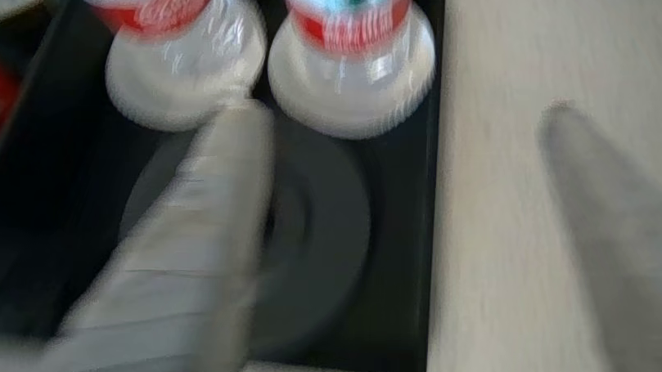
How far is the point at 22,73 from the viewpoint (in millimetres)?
308

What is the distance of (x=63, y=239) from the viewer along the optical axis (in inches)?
12.28

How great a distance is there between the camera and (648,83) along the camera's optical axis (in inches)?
12.09

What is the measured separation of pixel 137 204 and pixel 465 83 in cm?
20.5

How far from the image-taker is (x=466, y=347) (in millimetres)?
273

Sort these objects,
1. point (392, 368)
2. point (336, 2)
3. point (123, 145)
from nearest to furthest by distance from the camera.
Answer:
point (336, 2) < point (392, 368) < point (123, 145)

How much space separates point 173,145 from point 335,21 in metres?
0.131

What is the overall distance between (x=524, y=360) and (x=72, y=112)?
285 mm

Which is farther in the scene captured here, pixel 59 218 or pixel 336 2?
pixel 59 218

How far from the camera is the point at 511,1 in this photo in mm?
337

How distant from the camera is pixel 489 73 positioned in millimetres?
322

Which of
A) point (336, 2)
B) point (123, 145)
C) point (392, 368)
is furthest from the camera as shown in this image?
point (123, 145)

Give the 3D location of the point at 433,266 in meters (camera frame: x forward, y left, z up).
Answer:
(0.287, -0.055, -0.044)

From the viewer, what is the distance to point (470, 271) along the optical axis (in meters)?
0.285

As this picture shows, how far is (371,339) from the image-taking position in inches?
10.82

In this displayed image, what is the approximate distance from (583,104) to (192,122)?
23.7cm

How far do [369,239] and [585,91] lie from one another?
16.2 centimetres

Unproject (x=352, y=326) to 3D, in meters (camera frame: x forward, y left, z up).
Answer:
(0.278, -0.011, -0.073)

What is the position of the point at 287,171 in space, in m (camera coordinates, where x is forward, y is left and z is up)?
(0.293, 0.024, 0.009)

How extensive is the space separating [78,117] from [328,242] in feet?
0.551

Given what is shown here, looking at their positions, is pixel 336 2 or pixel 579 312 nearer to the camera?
pixel 336 2

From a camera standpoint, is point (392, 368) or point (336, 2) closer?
point (336, 2)

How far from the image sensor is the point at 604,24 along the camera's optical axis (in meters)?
0.323
